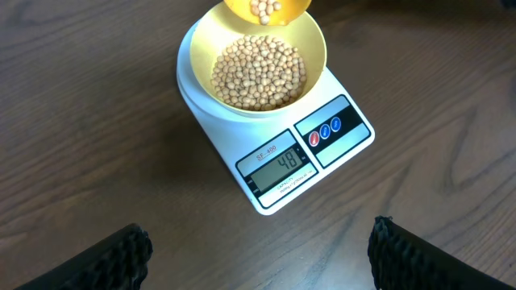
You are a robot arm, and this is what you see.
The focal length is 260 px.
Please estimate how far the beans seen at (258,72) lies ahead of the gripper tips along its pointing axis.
That'd be 19.4 centimetres.
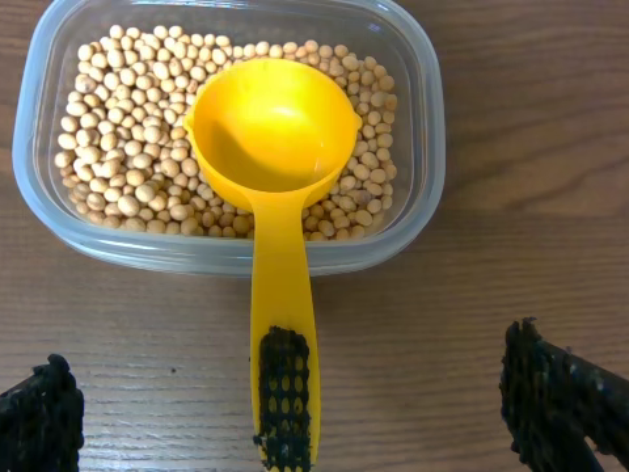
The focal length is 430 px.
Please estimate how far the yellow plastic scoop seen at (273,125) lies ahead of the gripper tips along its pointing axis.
That'd be 12.0 centimetres.
